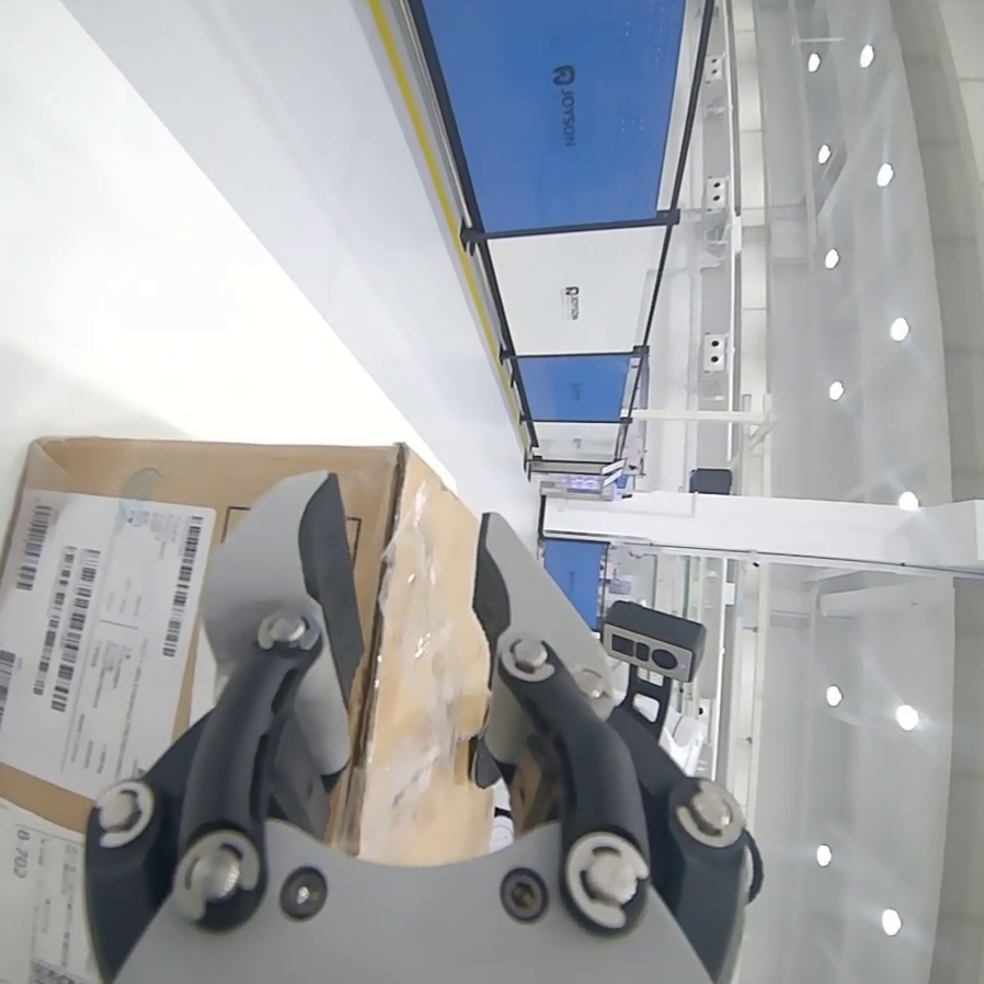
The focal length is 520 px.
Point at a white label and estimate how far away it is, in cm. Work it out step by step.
Location: (82, 667)
Edges: (58, 784), (120, 500)
Span in pixels = √((120 − 58)² + (784 − 500)²) = 291 px
Actual span ≈ 9.8 cm
Depth = focal length × actual span / span in pixels = 520 × 9.8 / 291 = 17.5 cm
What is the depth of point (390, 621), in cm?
15.3
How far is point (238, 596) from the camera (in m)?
0.095
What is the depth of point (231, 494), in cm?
17.2
